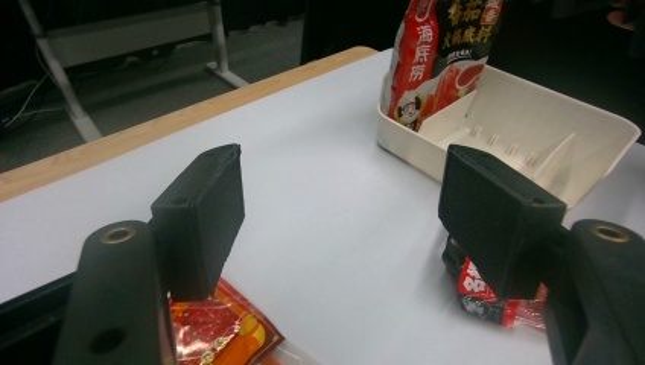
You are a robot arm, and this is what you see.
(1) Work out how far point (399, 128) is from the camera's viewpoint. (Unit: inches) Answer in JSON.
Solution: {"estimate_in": 14.7}
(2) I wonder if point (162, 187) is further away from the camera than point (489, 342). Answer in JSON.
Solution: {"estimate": true}
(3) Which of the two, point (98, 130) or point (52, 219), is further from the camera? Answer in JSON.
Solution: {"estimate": "point (98, 130)"}
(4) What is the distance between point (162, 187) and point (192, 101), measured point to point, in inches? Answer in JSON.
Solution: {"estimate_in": 60.3}
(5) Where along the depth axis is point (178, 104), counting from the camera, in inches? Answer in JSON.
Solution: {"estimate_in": 66.8}
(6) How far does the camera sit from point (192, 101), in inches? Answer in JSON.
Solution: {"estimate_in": 67.8}
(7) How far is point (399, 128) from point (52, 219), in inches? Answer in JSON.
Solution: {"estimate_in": 14.1}
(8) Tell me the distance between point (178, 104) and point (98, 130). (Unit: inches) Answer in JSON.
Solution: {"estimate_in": 15.2}
